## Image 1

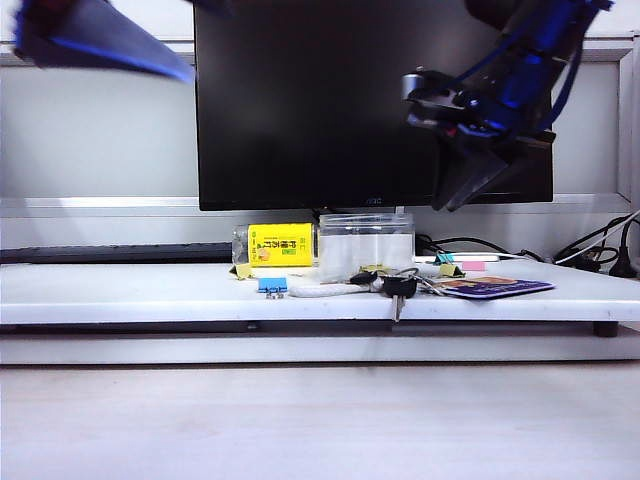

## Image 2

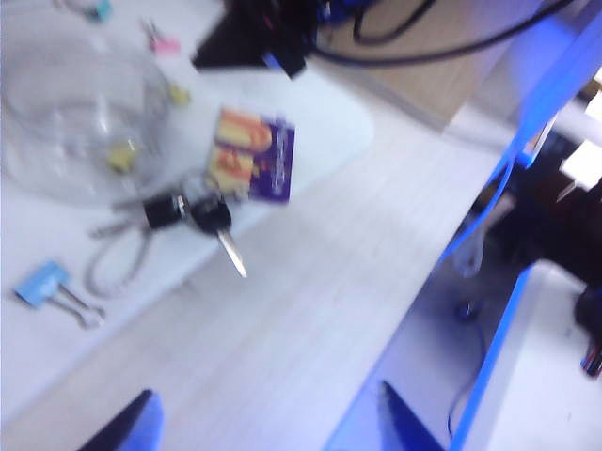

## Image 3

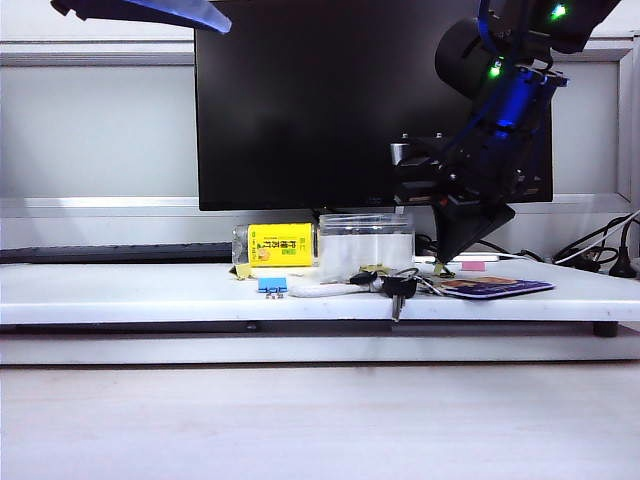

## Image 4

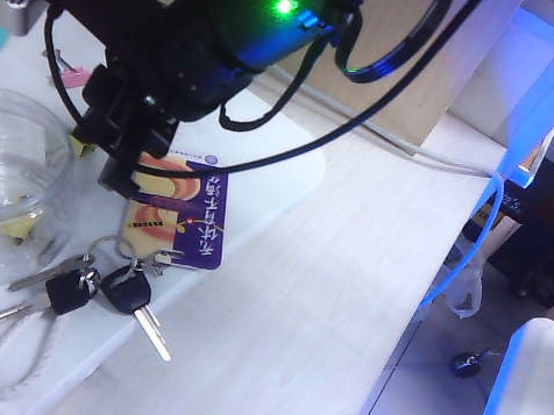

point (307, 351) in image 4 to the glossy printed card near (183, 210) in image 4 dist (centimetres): 14.6
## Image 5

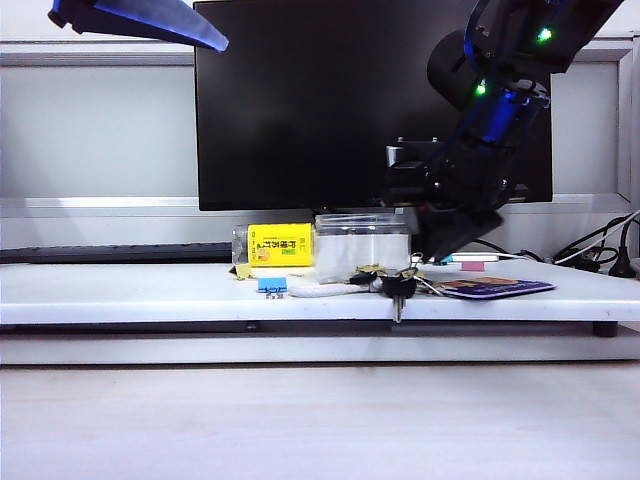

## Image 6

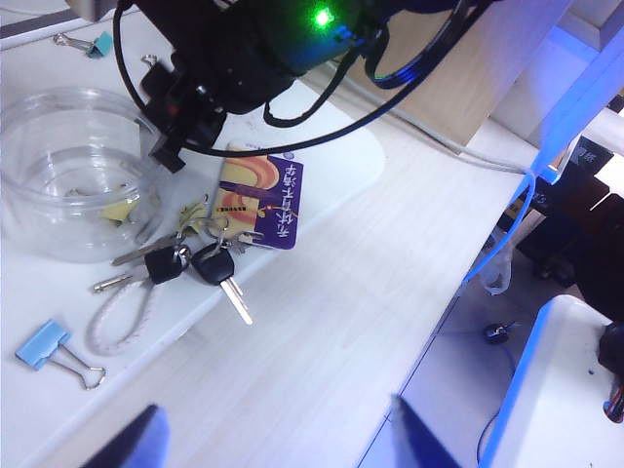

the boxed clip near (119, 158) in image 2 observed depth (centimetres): 31.1
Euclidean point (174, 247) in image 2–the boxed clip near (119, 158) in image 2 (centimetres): 7.9
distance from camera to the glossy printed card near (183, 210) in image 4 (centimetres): 37.9
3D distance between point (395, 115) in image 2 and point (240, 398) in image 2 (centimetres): 42.1
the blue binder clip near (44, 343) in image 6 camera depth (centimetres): 25.9
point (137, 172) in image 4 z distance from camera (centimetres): 39.1
